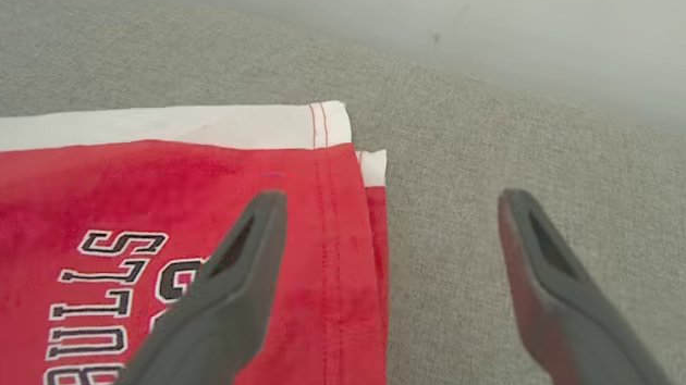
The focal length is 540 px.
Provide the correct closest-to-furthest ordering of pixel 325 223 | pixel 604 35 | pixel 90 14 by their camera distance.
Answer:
pixel 325 223 < pixel 90 14 < pixel 604 35

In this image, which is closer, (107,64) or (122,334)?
(122,334)

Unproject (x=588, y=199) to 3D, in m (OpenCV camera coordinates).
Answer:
(0.109, 0.004, 0.228)

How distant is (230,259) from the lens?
93mm

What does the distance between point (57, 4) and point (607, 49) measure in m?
0.35

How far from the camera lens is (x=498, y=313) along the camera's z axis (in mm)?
194

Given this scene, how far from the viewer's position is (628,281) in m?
0.20

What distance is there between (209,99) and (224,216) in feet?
0.23

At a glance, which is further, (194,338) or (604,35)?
(604,35)

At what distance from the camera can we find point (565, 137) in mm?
253

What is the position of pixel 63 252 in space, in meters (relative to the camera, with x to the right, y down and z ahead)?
(-0.091, 0.019, 0.189)

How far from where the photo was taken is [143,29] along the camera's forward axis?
0.927ft

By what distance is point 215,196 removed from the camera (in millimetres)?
208

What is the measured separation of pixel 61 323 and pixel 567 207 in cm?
19.2

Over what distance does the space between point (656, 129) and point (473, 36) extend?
0.18 m

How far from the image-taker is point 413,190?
224 millimetres

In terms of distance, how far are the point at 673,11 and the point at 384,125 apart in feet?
0.76

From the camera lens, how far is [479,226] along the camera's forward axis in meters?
0.21

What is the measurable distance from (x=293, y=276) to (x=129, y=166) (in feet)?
0.25

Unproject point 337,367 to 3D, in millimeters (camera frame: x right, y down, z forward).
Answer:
(-1, 52, 165)

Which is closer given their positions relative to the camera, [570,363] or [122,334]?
[570,363]

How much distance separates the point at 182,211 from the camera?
0.20 metres

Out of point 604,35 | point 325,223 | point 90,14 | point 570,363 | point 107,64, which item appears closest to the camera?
point 570,363
